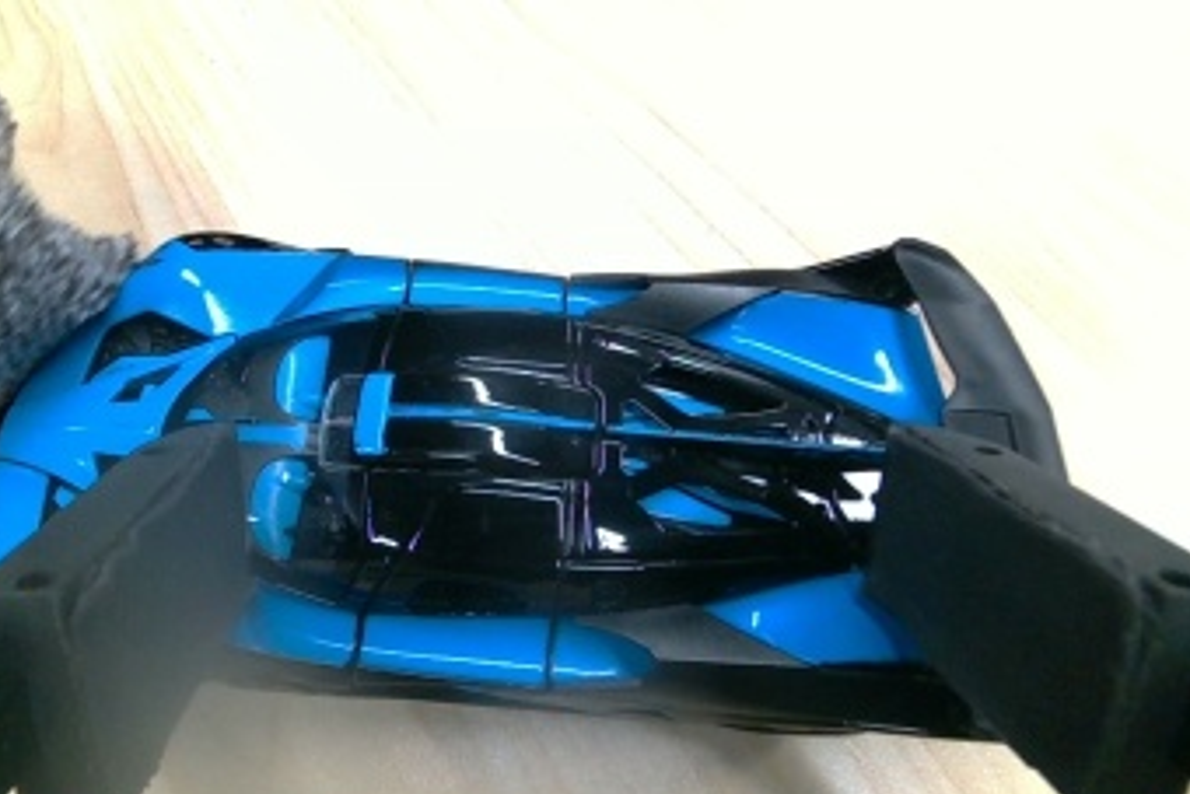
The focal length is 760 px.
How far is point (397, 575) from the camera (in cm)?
9.7
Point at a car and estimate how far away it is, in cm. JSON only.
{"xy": [561, 459], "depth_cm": 9.6}
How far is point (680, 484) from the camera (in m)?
0.098
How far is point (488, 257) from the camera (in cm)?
15.0
